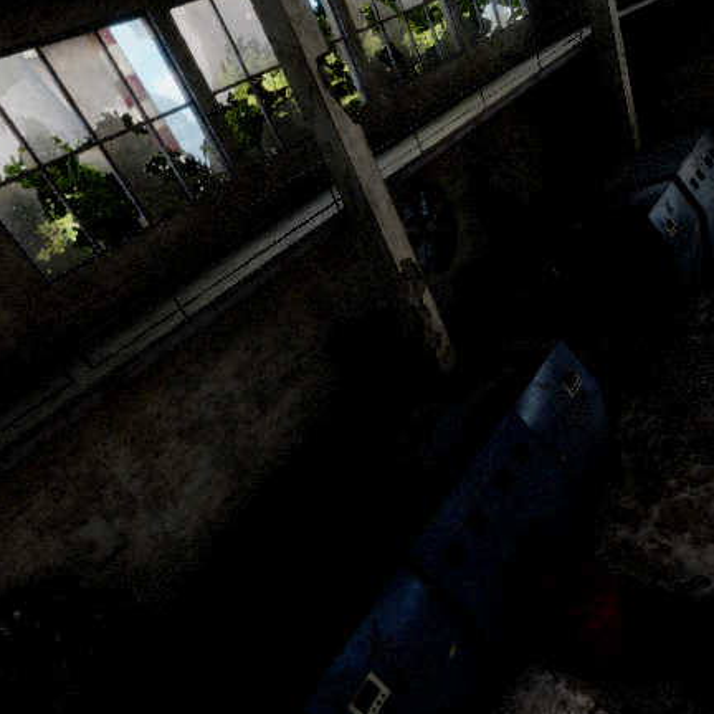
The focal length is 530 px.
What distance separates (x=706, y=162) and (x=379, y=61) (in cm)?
1203

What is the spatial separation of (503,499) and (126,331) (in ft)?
17.9

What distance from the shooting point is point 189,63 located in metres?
9.22

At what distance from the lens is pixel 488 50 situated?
49.8ft

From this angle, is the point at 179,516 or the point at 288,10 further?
the point at 179,516

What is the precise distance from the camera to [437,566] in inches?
183

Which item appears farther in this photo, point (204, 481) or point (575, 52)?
point (575, 52)

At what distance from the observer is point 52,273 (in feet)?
46.5

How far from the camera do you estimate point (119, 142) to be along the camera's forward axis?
2310cm

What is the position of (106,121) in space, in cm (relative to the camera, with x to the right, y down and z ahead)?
(-996, -915, 2265)

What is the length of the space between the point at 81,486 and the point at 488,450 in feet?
19.5

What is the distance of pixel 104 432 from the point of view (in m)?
7.95

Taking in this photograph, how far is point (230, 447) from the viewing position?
9.34 metres

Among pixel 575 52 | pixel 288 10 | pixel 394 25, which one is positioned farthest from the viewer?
pixel 394 25

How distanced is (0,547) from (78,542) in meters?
0.95

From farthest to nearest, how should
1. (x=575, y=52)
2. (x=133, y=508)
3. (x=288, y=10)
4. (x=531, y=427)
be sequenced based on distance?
(x=575, y=52) → (x=133, y=508) → (x=288, y=10) → (x=531, y=427)

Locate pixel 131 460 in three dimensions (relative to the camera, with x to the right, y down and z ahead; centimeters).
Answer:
(-350, 167, 818)

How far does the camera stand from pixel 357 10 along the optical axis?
27416mm

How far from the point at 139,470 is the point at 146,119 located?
17.8 ft

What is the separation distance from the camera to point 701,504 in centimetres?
572

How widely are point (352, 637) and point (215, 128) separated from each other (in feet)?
27.6

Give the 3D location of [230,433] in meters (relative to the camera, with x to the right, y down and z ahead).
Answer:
(-2.24, 1.44, 9.36)

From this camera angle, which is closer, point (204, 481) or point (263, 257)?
point (263, 257)
